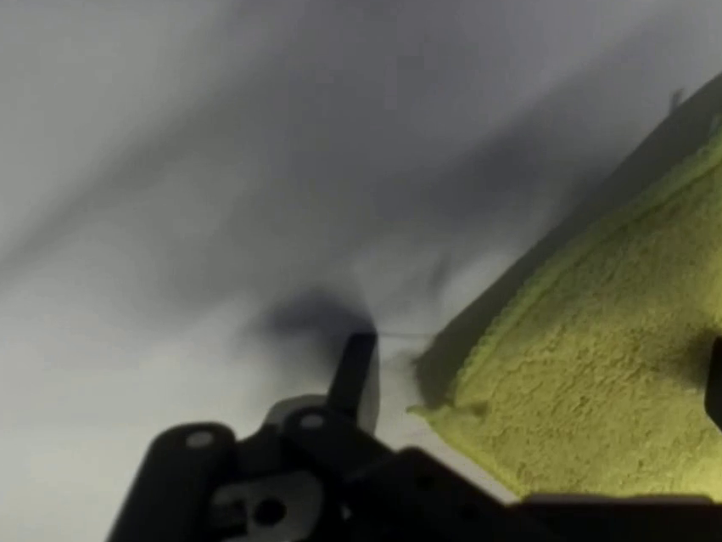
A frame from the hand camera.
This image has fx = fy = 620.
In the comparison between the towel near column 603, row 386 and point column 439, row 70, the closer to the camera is point column 439, row 70.
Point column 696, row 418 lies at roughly 171 mm from the camera.
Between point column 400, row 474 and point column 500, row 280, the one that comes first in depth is point column 400, row 474.
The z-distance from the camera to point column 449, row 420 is 167 mm.
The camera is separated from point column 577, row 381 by 163 mm.
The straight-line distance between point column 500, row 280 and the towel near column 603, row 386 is 45 mm.
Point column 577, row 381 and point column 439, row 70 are 90 mm apart.
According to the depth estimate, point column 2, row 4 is 121 mm from the camera.
